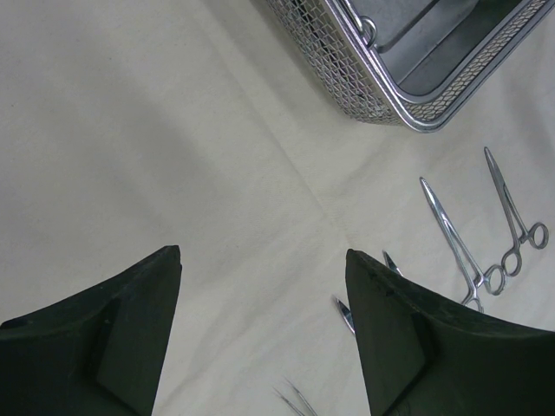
Prompt: How much approach distance remains between the fingertips and the beige cloth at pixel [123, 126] (cm)? Tell me briefly.
Response: About 9.6 cm.

Prompt: Tell me whether the beige cloth is left or right of the end effector. Tell me briefly.
Response: My answer: left.

